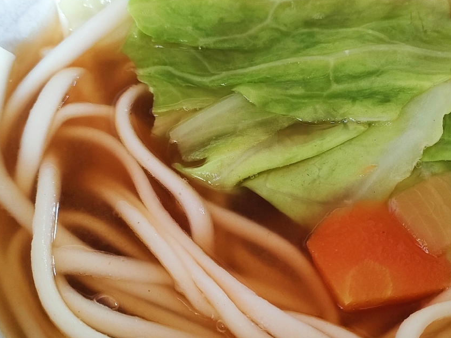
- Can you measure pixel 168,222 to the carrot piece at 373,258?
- around 4.5 cm
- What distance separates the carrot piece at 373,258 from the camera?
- around 17.7 cm
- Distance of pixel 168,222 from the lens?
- around 18.6 cm
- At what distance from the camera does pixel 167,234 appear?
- around 18.5 cm
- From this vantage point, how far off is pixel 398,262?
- around 17.8 cm
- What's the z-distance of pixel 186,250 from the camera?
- around 18.3 cm
